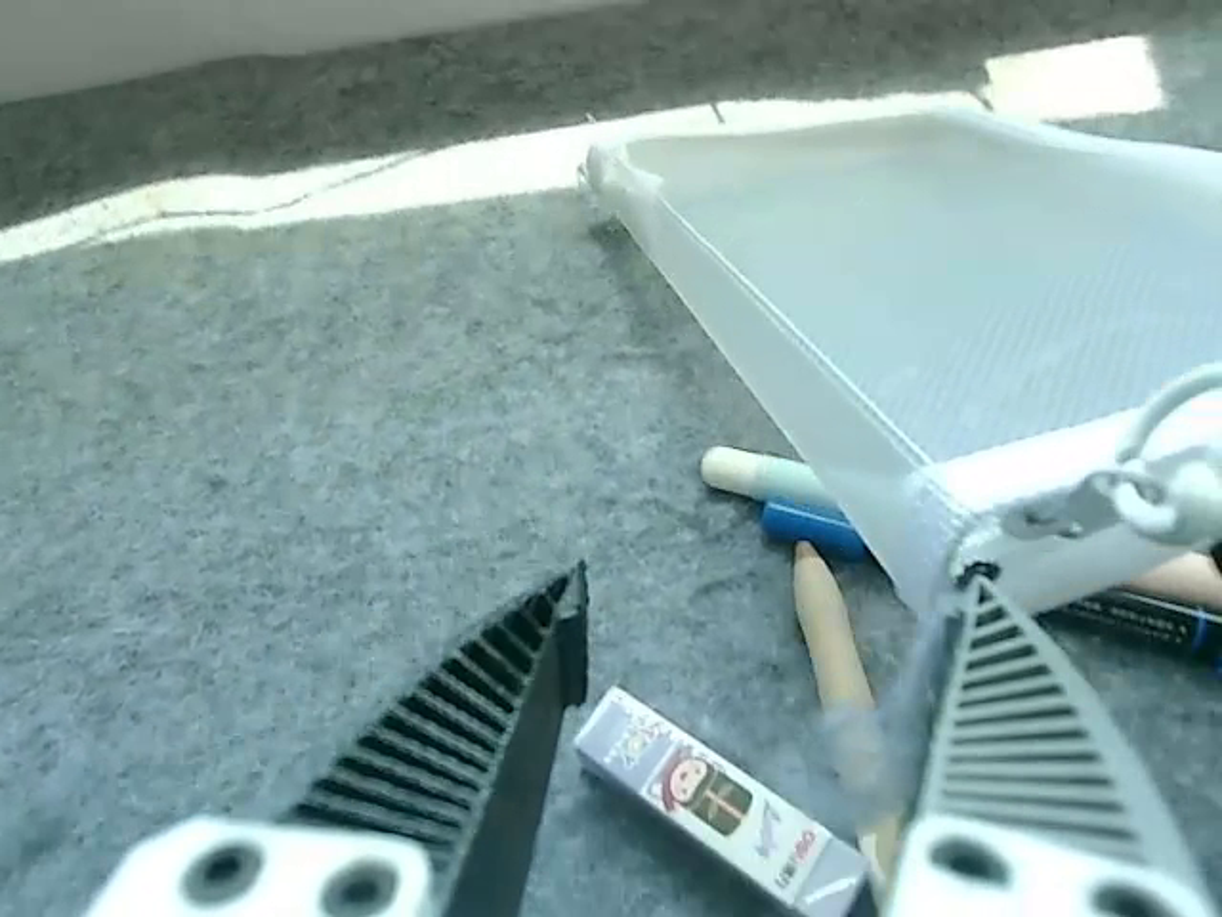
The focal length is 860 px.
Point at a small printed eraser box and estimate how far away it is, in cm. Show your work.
Location: (787, 854)
Edges: (699, 842), (746, 774)
Size in the image = √((746 - 699)² + (842 - 774)²) = 83 px
Real size ≈ 1.5 cm
Distance = focal length × real size / size in the image = 860 × 1.5 / 83 = 15.5 cm
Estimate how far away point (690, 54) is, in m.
0.371
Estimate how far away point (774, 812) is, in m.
0.164
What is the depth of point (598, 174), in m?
0.301
